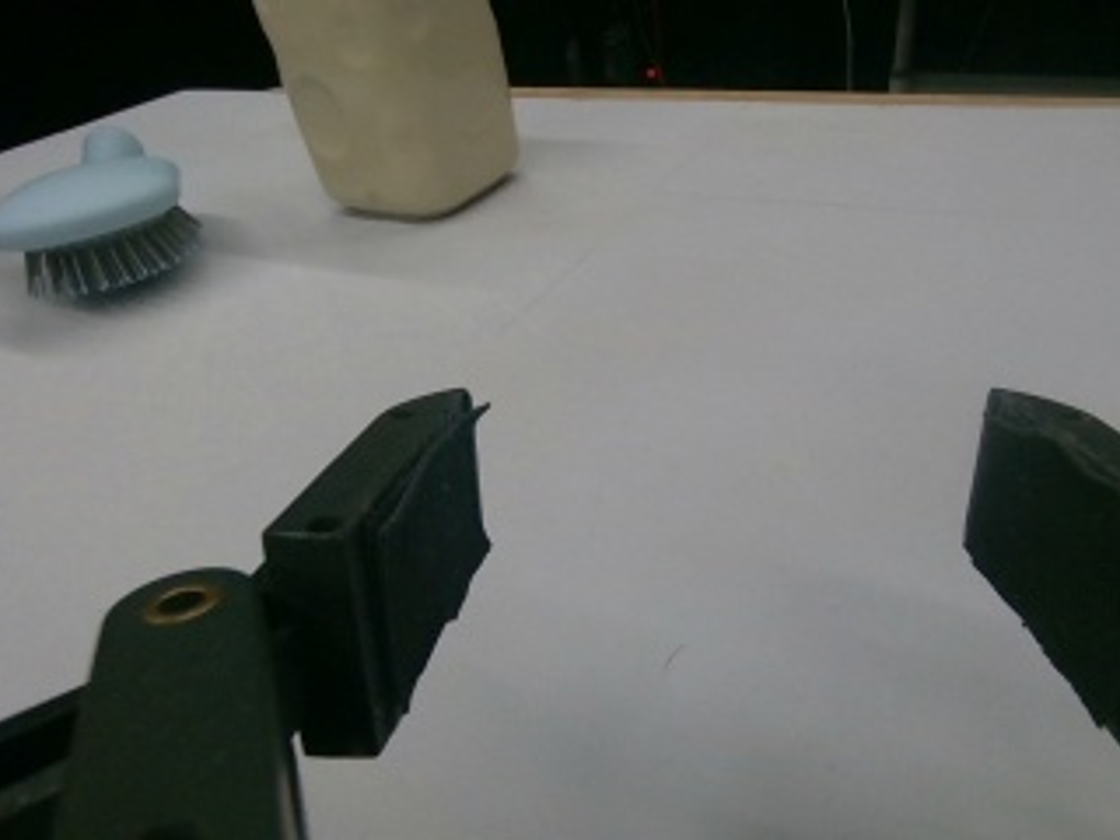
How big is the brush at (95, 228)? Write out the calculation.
Real size ≈ 7.6 cm
Endpoints: (29, 281), (173, 168)
Size in the image = √((173 - 29)² + (281 - 168)²) = 183 px
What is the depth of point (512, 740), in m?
0.14
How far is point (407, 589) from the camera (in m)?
0.08
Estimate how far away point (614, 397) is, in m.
0.23
